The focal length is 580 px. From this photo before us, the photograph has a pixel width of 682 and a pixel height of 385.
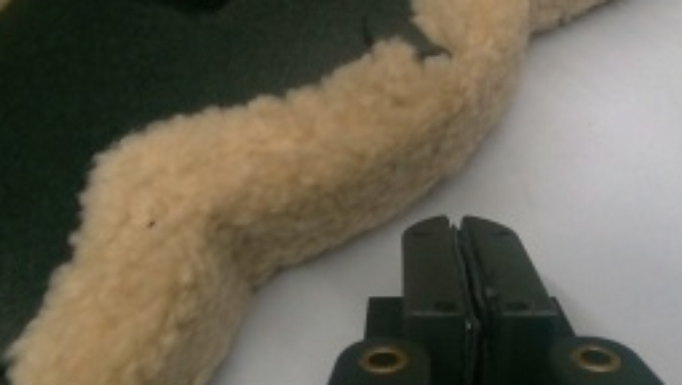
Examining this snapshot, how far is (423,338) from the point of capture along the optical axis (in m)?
0.073

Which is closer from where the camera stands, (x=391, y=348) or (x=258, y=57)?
(x=391, y=348)

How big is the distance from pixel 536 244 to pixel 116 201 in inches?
3.12

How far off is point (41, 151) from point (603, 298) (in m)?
0.125

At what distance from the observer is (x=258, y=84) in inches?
5.56

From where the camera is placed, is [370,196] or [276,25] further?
[276,25]

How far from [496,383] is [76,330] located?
67mm

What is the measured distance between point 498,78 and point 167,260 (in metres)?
0.078

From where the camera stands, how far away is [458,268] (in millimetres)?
85

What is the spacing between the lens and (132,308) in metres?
0.097

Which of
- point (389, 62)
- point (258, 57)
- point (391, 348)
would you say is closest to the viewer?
point (391, 348)

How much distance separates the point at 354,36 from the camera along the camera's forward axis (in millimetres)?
148

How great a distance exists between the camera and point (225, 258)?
10.2 centimetres

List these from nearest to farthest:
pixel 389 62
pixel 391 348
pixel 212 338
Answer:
1. pixel 391 348
2. pixel 212 338
3. pixel 389 62

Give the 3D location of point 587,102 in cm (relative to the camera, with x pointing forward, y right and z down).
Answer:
(13.2, 5.8, -2.1)

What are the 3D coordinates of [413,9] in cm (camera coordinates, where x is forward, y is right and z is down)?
(14.6, 1.8, -4.5)

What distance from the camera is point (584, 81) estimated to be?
0.136 meters

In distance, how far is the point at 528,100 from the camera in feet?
0.439

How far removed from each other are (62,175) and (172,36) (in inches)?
1.93

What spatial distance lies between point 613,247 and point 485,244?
4.1cm

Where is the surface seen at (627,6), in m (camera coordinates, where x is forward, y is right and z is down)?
(0.146, 0.074, -0.048)

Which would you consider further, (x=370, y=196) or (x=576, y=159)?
(x=576, y=159)

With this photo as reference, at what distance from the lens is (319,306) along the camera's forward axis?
0.376 ft
